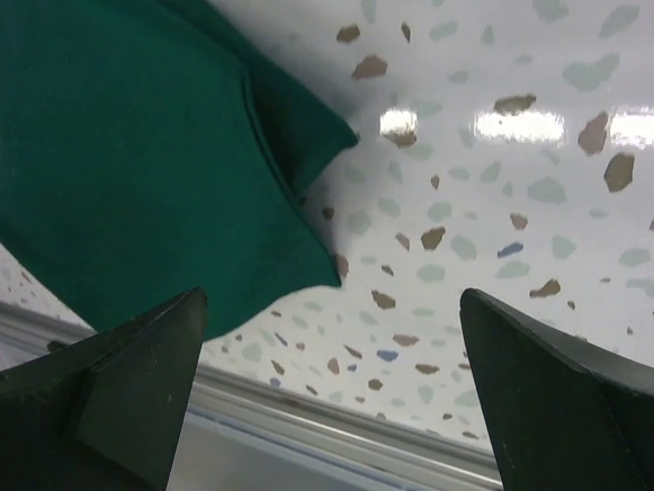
**How much distance separates the camera from the spot at pixel (208, 381)? Report lengths in cm. A rough figure will do.**
51

**Would you say the spot at pixel (320, 224) or the spot at pixel (527, 446) is farther from the camera?**
spot at pixel (320, 224)

**distance camera the spot at pixel (543, 204)
Report lengths in cm. A rough figure will do.**
24

**Is the spot at pixel (121, 460) at less than 7 cm from the camera? (yes/no)**
No.

**Depth to the spot at pixel (412, 447), please. Report lengths in cm. A rough figure will do.**
41

**Give the 3D distance separating the spot at pixel (121, 460) and the spot at pixel (28, 369). Report lengths in cm. A rough figure will do.**
3

**What is the distance between the camera and the spot at pixel (28, 369)? Report lengths in cm. A rough figure will do.**
8

**In the actual world, the spot at pixel (527, 446) is how far from the spot at pixel (208, 381)? Report lengths in cm. A rough figure will do.**
46

